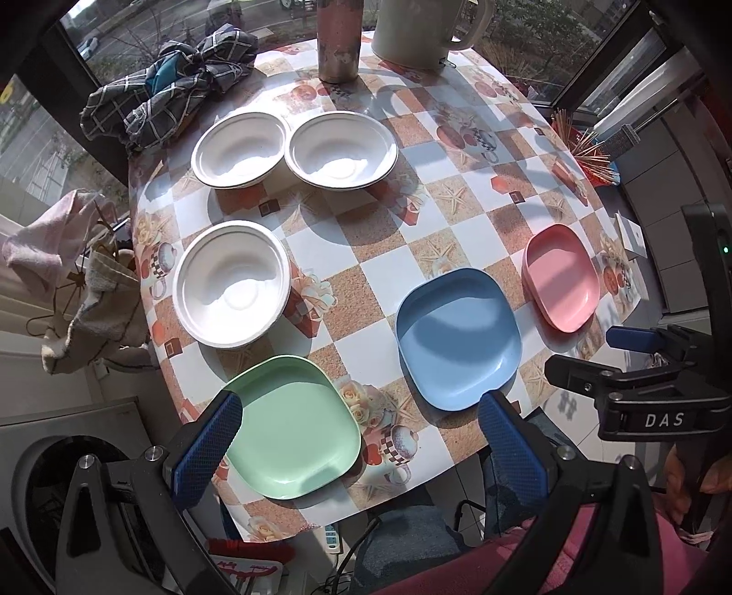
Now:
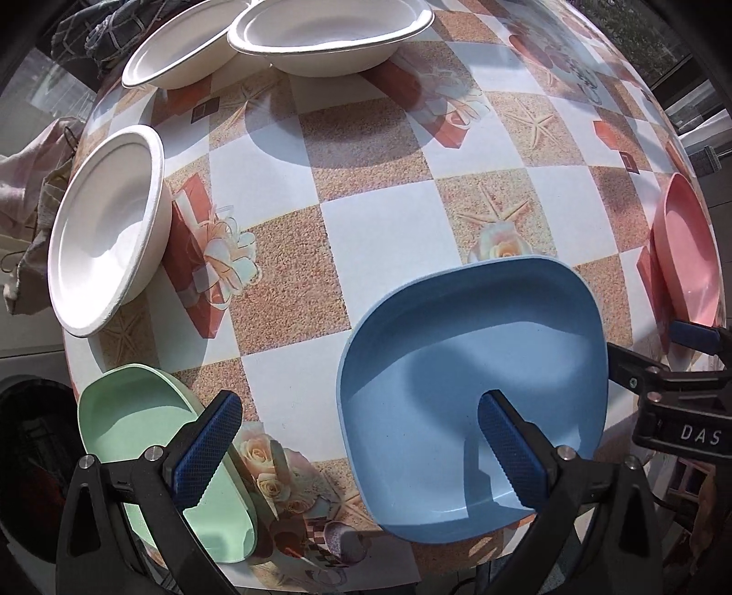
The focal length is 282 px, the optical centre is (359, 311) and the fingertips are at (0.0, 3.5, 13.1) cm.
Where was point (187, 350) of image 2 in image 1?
[298, 347]
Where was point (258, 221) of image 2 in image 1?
[330, 275]
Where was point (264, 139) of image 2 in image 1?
[319, 230]
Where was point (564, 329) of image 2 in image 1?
[485, 297]
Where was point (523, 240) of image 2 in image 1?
[452, 263]
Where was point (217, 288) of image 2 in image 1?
[313, 311]
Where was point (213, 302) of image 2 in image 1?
[313, 318]
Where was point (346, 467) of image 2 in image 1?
[396, 386]
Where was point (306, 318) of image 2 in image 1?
[364, 316]
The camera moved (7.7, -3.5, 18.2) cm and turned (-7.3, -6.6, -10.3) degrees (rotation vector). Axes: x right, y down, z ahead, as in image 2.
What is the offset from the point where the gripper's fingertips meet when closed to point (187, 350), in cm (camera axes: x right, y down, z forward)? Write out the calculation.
In image 1: (298, 347)
Lens distortion: too large to triangulate
Estimated depth ≈ 15.7 cm
Right of the camera ≈ -11.1 cm
Down from the camera ≈ 2.5 cm
Offset = (right, down, depth) - fingertips = (-11.1, 2.5, 15.7) - (0.0, 3.5, 13.1) = (-11.1, -1.0, 2.6) cm
Would the fingertips close on that exact spot? no
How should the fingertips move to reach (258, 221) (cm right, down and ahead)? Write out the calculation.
In image 1: (330, 275)
Lens distortion: too large to triangulate
Estimated depth ≈ 15.9 cm
Right of the camera ≈ -6.2 cm
Down from the camera ≈ -5.5 cm
Offset = (right, down, depth) - fingertips = (-6.2, -5.5, 15.9) - (0.0, 3.5, 13.1) = (-6.2, -9.0, 2.8) cm
Would the fingertips close on that exact spot? no
